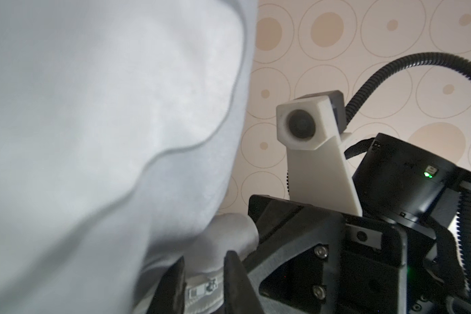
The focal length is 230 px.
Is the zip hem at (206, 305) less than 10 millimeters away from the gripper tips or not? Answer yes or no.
No.
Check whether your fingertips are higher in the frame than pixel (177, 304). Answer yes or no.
Yes.
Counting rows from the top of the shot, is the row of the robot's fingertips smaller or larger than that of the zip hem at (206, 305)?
Smaller.
